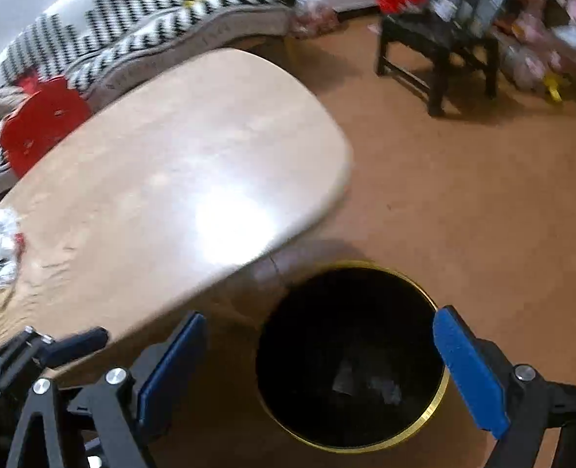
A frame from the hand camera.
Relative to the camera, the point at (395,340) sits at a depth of 19 in.
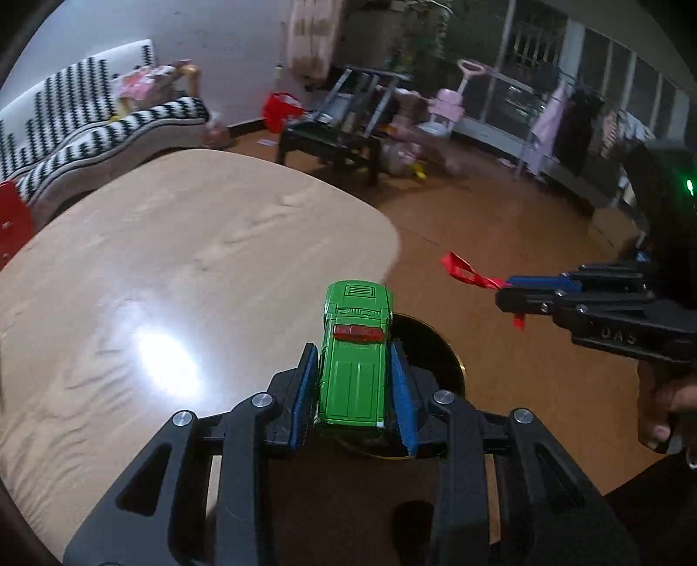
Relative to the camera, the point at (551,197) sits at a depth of 76 in.
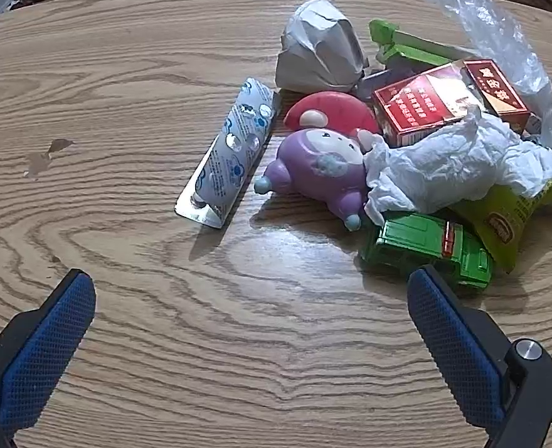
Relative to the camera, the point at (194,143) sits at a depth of 10 in.
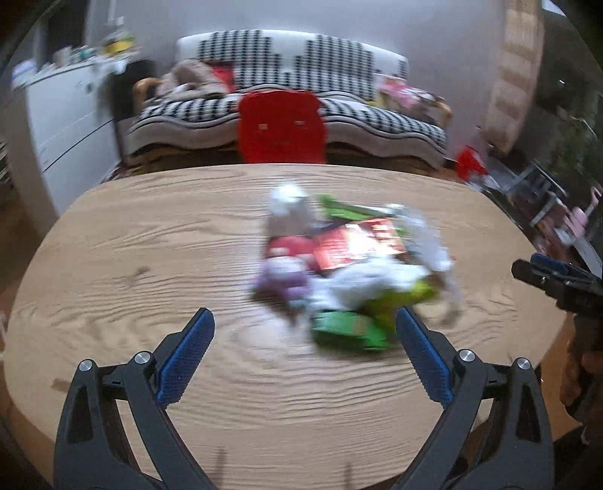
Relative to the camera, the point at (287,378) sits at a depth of 7 in.
